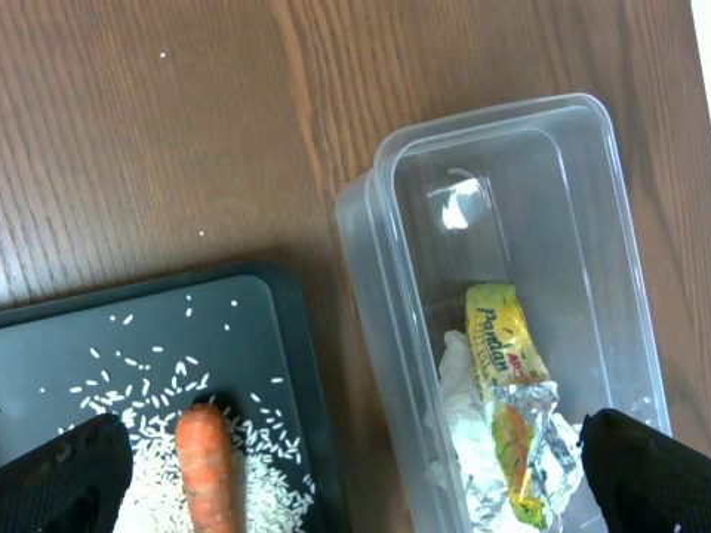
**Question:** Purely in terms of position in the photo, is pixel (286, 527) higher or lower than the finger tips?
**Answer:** Lower

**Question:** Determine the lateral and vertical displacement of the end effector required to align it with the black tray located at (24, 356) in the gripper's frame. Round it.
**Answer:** Left 17 centimetres, then down 8 centimetres

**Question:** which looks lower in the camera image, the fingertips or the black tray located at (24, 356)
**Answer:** The fingertips

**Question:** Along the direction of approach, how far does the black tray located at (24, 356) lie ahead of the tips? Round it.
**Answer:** About 13 centimetres

